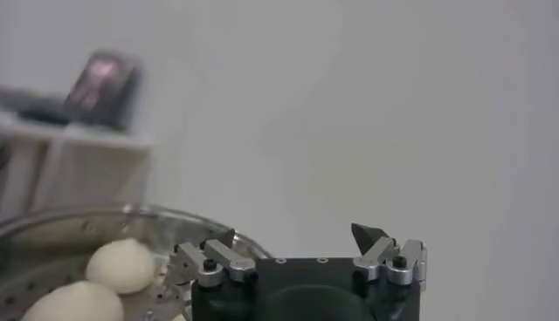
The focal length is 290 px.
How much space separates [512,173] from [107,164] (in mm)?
1179

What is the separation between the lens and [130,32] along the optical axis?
1.116 metres

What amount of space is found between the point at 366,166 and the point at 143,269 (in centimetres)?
42.2

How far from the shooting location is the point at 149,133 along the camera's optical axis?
95.5cm

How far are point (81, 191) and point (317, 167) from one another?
101.8 cm

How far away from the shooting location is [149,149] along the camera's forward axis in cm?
94.4

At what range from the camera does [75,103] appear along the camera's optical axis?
112.8 centimetres

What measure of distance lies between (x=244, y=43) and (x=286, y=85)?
20.8cm

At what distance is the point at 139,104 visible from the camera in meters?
1.015

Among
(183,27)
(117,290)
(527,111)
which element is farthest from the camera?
(183,27)

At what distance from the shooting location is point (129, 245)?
1.206ft

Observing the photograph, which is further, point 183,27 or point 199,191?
point 183,27

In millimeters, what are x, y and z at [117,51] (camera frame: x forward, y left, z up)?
(1148, 661, 463)

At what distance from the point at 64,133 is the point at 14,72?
0.882 metres

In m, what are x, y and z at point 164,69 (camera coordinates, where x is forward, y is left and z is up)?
(0.964, 0.394, 0.325)

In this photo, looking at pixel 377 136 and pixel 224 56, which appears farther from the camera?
pixel 224 56

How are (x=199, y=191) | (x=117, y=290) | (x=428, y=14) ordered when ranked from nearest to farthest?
(x=117, y=290)
(x=428, y=14)
(x=199, y=191)

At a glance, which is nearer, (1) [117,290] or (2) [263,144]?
(1) [117,290]

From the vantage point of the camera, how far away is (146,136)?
0.963 m

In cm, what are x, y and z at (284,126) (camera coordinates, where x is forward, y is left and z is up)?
(68.4, -0.6, 9.2)

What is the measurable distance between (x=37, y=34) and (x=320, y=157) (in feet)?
4.720

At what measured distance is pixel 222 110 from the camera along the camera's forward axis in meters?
0.797

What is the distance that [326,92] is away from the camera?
640 millimetres
